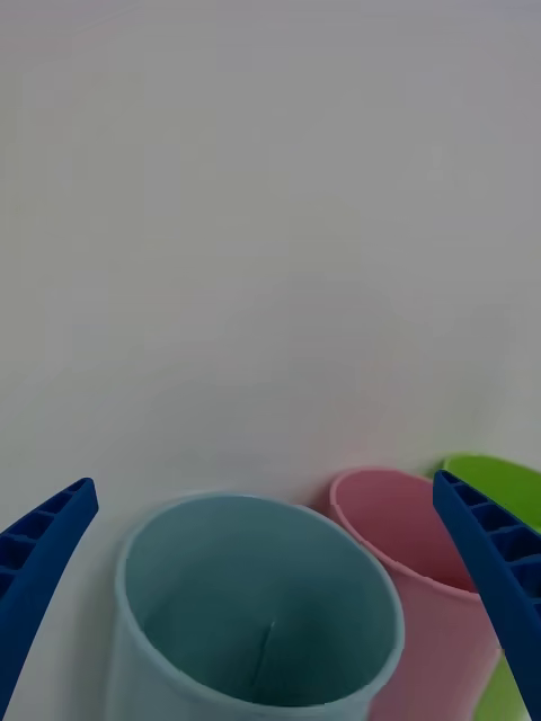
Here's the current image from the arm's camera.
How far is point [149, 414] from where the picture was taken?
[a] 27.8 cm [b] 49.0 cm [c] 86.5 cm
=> [a] 27.8 cm
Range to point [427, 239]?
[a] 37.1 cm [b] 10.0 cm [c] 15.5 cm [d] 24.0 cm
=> [a] 37.1 cm
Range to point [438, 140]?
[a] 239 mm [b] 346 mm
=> [b] 346 mm
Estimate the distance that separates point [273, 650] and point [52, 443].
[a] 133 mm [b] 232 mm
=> [b] 232 mm
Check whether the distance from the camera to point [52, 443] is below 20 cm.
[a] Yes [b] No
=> [b] No
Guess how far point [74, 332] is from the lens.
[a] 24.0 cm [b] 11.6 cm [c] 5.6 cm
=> [a] 24.0 cm
